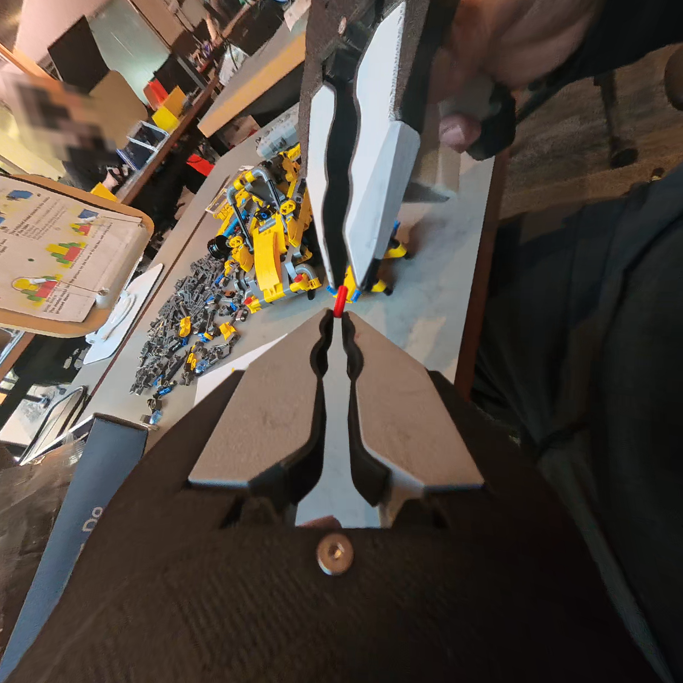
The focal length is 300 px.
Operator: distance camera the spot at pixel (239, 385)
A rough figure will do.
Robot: 9 cm
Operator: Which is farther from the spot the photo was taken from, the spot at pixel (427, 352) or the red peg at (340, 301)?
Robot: The spot at pixel (427, 352)
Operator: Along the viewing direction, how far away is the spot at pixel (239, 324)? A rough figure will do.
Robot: 34 cm
